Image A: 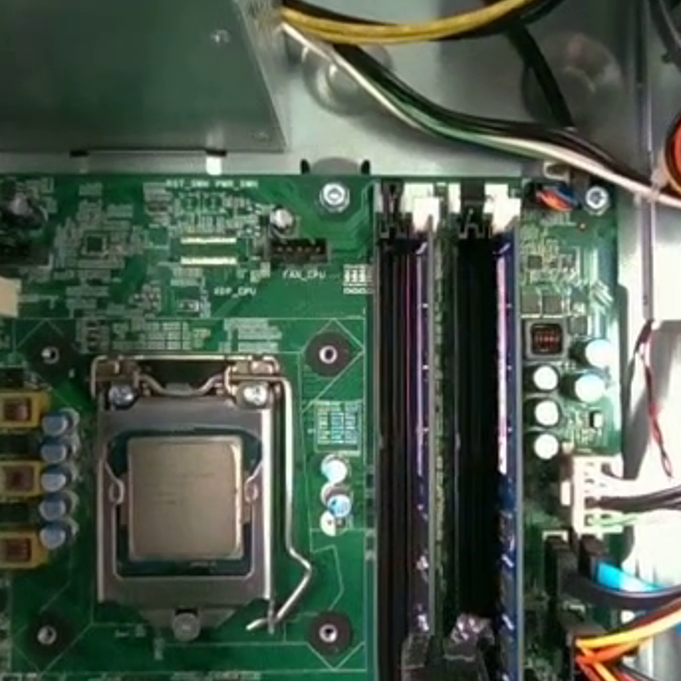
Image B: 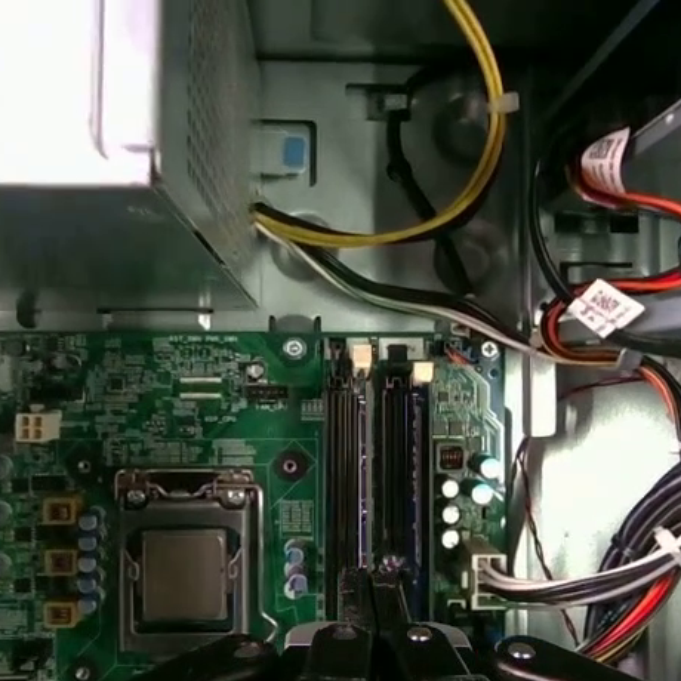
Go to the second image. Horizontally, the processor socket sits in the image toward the left.
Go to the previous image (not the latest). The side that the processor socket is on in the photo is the left.
